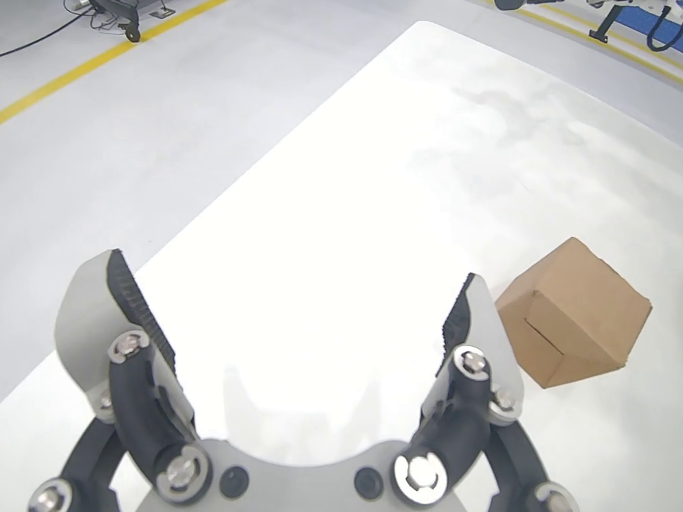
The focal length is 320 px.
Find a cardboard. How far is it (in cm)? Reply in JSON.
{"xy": [574, 321], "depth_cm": 21.9}
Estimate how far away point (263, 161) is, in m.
0.38
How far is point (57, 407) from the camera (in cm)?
22.2
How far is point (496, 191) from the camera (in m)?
0.40
